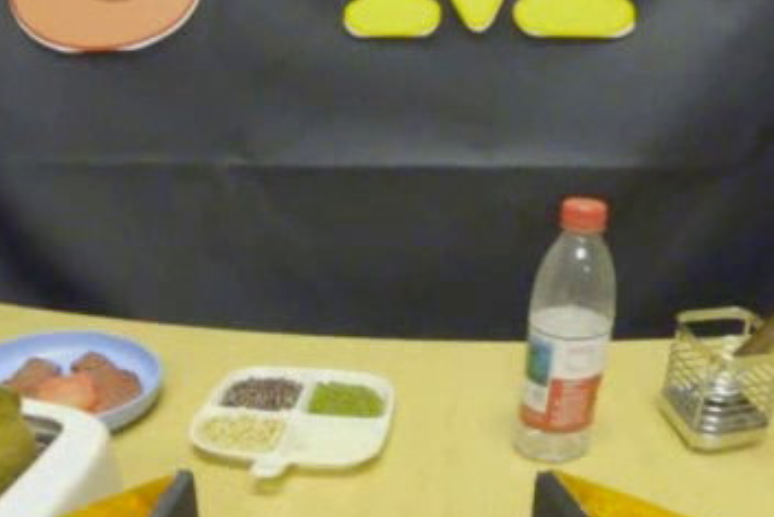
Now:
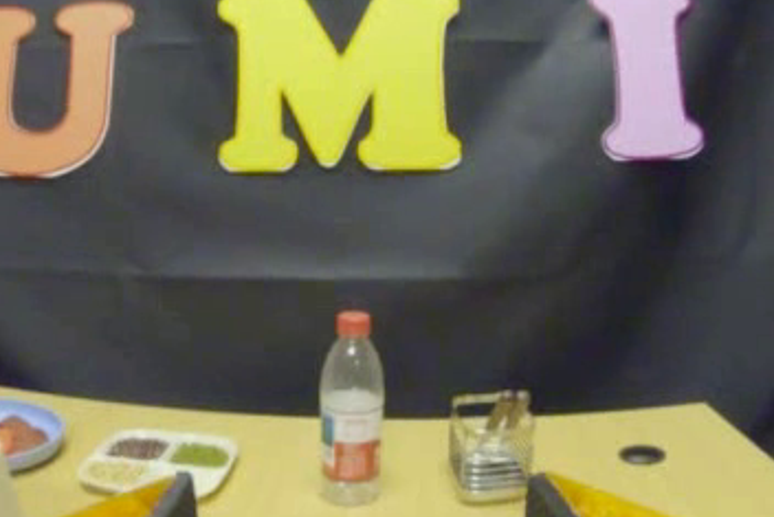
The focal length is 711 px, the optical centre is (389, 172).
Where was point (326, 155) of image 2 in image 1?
[476, 17]
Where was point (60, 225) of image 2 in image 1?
[143, 108]
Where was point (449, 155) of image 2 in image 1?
[621, 20]
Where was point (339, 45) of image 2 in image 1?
out of view
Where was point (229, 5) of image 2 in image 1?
out of view
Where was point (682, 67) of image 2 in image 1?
out of view
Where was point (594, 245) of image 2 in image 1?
out of view
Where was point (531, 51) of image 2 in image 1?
out of view
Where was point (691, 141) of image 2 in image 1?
out of view
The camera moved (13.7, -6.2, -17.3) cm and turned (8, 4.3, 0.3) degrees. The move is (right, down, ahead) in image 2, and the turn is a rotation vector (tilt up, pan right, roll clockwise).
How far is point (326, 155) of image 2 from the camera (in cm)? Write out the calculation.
Same point in image 1: (476, 17)
Lens distortion: too large to triangulate
Estimated depth ≈ 104.5 cm
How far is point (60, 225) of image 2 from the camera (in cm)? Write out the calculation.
Same point in image 1: (143, 108)
Lens distortion: too large to triangulate
Estimated depth ≈ 100.2 cm
